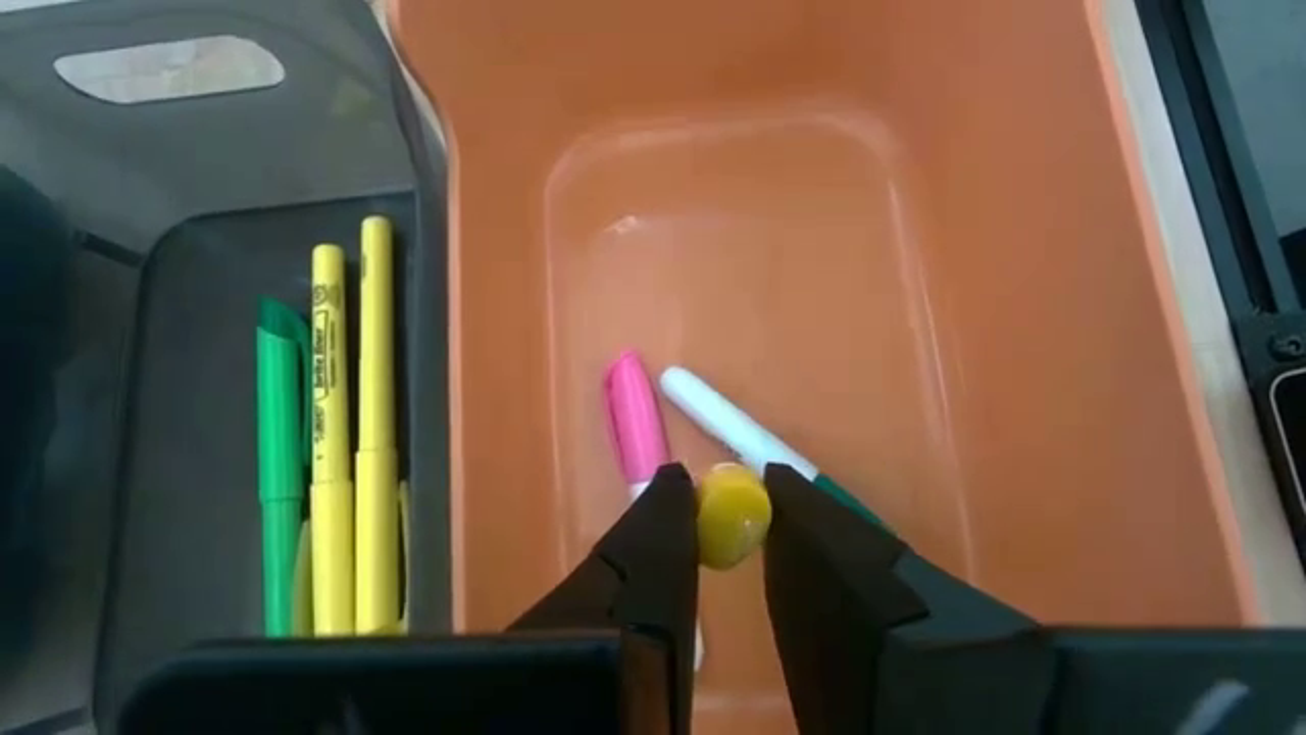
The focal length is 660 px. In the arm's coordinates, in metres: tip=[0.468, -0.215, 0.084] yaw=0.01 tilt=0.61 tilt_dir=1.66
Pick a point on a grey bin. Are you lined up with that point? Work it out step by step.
Grey bin: pixel (184, 246)
Where the gripper would land if lowered straight down: (719, 489)
Offset right in the picture: about -0.179 m
Offset up in the picture: about 0.092 m
Picture right, in the arm's axes = (cos(yaw), sin(yaw)) = (cos(0.01), sin(0.01)) = (1.000, 0.010)
Picture up, in the arm's axes = (-sin(yaw), cos(yaw)) = (-0.010, 1.000)
Move = offset right * picture right + offset up * picture up = -0.179 * (1.000, 0.010) + 0.092 * (-0.010, 1.000) = (-0.180, 0.090) m
Goal = tip + move = (0.468, -0.215) + (-0.180, 0.090) = (0.288, -0.125) m
Length of the move = sqrt((-0.180)^2 + 0.090^2) = 0.201 m
Lined up (within 0.02 m)? 0.201 >= 0.02, so no
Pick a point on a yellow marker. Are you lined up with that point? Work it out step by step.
Yellow marker: pixel (733, 513)
Where the gripper would land if lowered straight down: (719, 489)
Offset right in the picture: about 0.001 m
Offset up in the picture: about -0.005 m
Picture right, in the arm's axes = (cos(yaw), sin(yaw)) = (cos(0.01), sin(0.01)) = (1.000, 0.010)
Picture up, in the arm's axes = (-sin(yaw), cos(yaw)) = (-0.010, 1.000)
Move = offset right * picture right + offset up * picture up = 0.001 * (1.000, 0.010) + (-0.005) * (-0.010, 1.000) = (0.001, -0.005) m
Goal = tip + move = (0.468, -0.215) + (0.001, -0.005) = (0.469, -0.220) m
Length of the move = sqrt(0.001^2 + (-0.005)^2) = 0.005 m
Lined up (within 0.02 m)? 0.005 < 0.02, so yes
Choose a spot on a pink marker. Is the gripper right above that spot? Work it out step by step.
Pink marker: pixel (635, 417)
Where the gripper would land if lowered straight down: (719, 489)
Offset right in the picture: about -0.022 m
Offset up in the picture: about 0.027 m
Picture right, in the arm's axes = (cos(yaw), sin(yaw)) = (cos(0.01), sin(0.01)) = (1.000, 0.010)
Picture up, in the arm's axes = (-sin(yaw), cos(yaw)) = (-0.010, 1.000)
Move = offset right * picture right + offset up * picture up = -0.022 * (1.000, 0.010) + 0.027 * (-0.010, 1.000) = (-0.022, 0.027) m
Goal = tip + move = (0.468, -0.215) + (-0.022, 0.027) = (0.446, -0.188) m
Length of the move = sqrt((-0.022)^2 + 0.027^2) = 0.035 m
Lined up (within 0.02 m)? 0.035 >= 0.02, so no
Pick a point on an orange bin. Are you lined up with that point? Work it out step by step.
Orange bin: pixel (1021, 309)
Where the gripper would land if lowered straight down: (719, 489)
Offset right in the picture: about 0.073 m
Offset up in the picture: about 0.045 m
Picture right, in the arm's axes = (cos(yaw), sin(yaw)) = (cos(0.01), sin(0.01)) = (1.000, 0.010)
Picture up, in the arm's axes = (-sin(yaw), cos(yaw)) = (-0.010, 1.000)
Move = offset right * picture right + offset up * picture up = 0.073 * (1.000, 0.010) + 0.045 * (-0.010, 1.000) = (0.073, 0.046) m
Goal = tip + move = (0.468, -0.215) + (0.073, 0.046) = (0.541, -0.169) m
Length of the move = sqrt(0.073^2 + 0.046^2) = 0.086 m
Lined up (within 0.02 m)? 0.086 >= 0.02, so no
